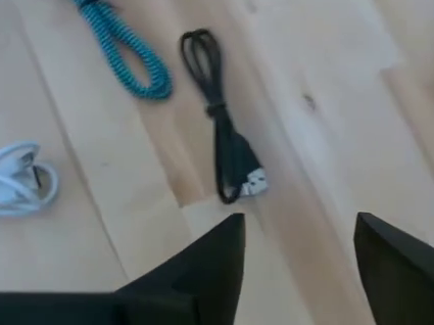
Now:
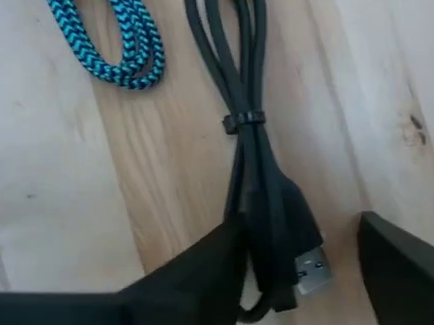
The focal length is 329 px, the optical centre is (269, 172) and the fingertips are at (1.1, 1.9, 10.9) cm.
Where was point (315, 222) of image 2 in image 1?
[256, 156]
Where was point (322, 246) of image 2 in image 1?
[263, 169]
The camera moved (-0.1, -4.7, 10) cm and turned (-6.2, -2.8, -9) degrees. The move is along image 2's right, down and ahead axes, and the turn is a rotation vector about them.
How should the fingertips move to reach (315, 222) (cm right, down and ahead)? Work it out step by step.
Match in image 1: (256, 156)
Lens distortion: small
Without the rotation = (256, 156) rotated by (6.2, 2.8, 9) degrees = (277, 120)
Parallax in y = 120 - 222 = -102 px
Pixels from centre = 120 - 172 = -52 px
Depth = (focal length * move down - pixels from centre * move ahead) / parallax = (329 * (-4.7) - (-52) * 10) / (-102) = (-1546.3 - (-520)) / (-102) = -1026.3 / (-102) = 10.1 cm
Right of the camera = (x - centre x) * depth / focal length = (315 - 269) * 10.1 / 329 = 1.4 cm
Down from the camera = (y - centre y) * depth / focal length = (222 - 172) * 10.1 / 329 = 1.5 cm
Offset = (right, down, depth) - fingertips = (1.4, 1.5, 10.1) - (1.1, 1.9, 10.9) = (0.3, -0.4, -0.8) cm
Between the fingers? yes
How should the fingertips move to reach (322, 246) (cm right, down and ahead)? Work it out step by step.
Match in image 1: (263, 169)
Lens distortion: small
Without the rotation = (263, 169) rotated by (6.2, 2.8, 9) degrees = (282, 134)
Parallax in y = 134 - 246 = -112 px
Pixels from centre = 134 - 172 = -38 px
Depth = (focal length * move down - pixels from centre * move ahead) / parallax = (329 * (-4.7) - (-38) * 10) / (-112) = (-1546.3 - (-380)) / (-112) = -1166.3 / (-112) = 10.4 cm
Right of the camera = (x - centre x) * depth / focal length = (322 - 269) * 10.4 / 329 = 1.7 cm
Down from the camera = (y - centre y) * depth / focal length = (246 - 172) * 10.4 / 329 = 2.3 cm
Offset = (right, down, depth) - fingertips = (1.7, 2.3, 10.4) - (1.1, 1.9, 10.9) = (0.6, 0.4, -0.5) cm
Between the fingers? yes
